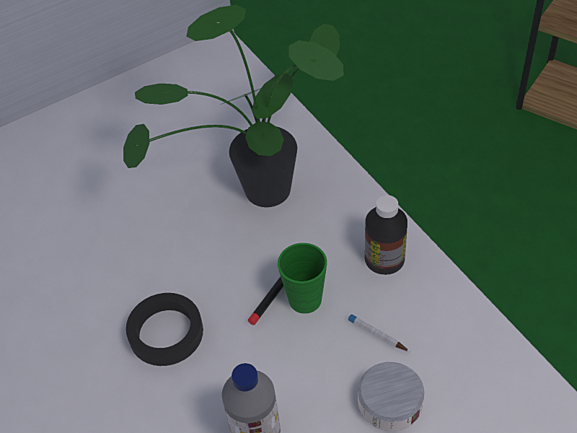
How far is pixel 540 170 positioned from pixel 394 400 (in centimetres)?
130.3

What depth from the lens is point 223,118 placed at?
58.81 inches

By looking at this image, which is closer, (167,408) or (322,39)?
(167,408)

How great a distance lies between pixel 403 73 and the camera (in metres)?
2.510

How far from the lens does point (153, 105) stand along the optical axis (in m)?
1.524

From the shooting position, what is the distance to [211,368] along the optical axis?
1192mm

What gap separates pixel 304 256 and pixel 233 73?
1.584 ft

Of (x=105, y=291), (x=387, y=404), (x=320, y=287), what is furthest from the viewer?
(x=105, y=291)

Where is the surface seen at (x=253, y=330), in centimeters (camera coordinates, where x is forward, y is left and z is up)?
(122.6, 4.9, -16.0)

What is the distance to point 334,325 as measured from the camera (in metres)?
1.222

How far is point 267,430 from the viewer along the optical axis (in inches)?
42.14

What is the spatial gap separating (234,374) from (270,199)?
393 millimetres

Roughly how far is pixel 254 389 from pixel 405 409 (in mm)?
207

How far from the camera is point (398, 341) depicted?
3.905 feet

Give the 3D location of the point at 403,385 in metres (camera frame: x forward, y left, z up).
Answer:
(1.120, -0.148, -0.217)

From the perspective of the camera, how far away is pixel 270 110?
48.78 inches
